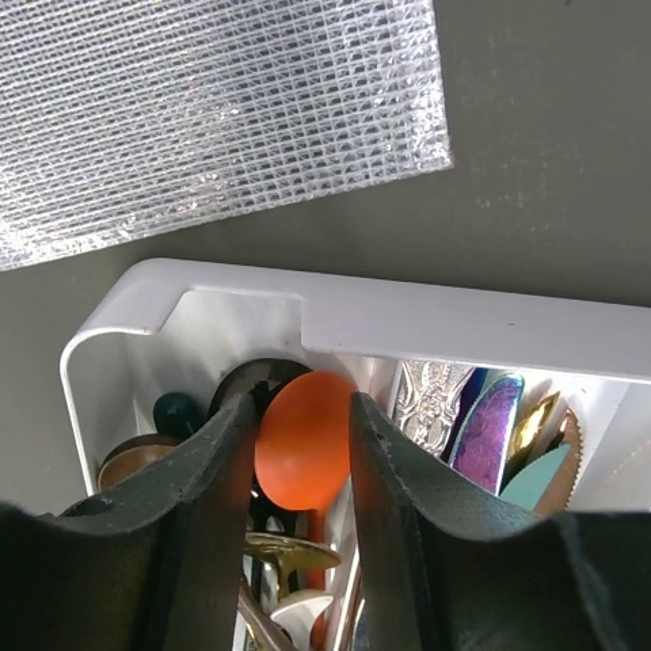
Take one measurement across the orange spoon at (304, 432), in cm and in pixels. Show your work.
True span ≈ 4.1 cm
Opposite edges: (298, 510), (309, 374)
Apparent span = sqrt((309 - 298)^2 + (510 - 374)^2) = 136 px
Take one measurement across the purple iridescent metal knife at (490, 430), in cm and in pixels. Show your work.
True span ≈ 1.5 cm
Opposite edges: (463, 424), (511, 435)
Apparent span = sqrt((511 - 463)^2 + (435 - 424)^2) = 49 px
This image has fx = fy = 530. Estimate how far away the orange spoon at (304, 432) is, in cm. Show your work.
Distance from the camera = focal length * true span / apparent span = 530 * 4.1 / 136 = 16.0 cm
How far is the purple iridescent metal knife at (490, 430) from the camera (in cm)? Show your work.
Distance from the camera = focal length * true span / apparent span = 530 * 1.5 / 49 = 16.2 cm
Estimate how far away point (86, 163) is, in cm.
13.6
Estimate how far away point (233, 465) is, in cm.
10.3
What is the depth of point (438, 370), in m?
0.157
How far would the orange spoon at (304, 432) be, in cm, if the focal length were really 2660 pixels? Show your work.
Distance from the camera = focal length * true span / apparent span = 2660 * 4.1 / 136 = 80.2 cm
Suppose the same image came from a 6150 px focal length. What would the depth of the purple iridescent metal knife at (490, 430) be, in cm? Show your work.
Distance from the camera = focal length * true span / apparent span = 6150 * 1.5 / 49 = 188.3 cm
